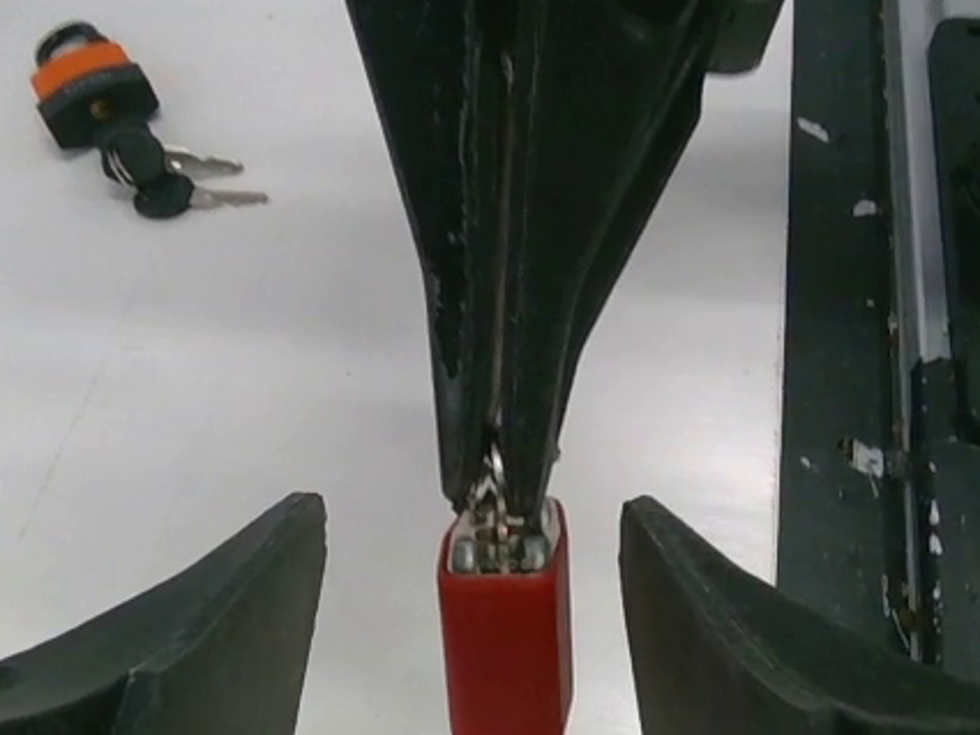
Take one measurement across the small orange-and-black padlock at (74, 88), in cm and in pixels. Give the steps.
Real span ≈ 4.4 cm
Opposite edges: (37, 107), (131, 60)
Span in pixels = √((131 - 37)² + (107 - 60)²) = 105 px
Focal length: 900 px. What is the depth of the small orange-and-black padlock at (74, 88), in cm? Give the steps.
Depth = focal length × real span / span in pixels = 900 × 4.4 / 105 = 37.7 cm
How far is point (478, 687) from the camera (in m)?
0.13
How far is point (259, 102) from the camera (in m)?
0.39
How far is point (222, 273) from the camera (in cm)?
34.2
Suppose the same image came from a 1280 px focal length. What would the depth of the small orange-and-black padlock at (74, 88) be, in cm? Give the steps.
Depth = focal length × real span / span in pixels = 1280 × 4.4 / 105 = 53.6 cm
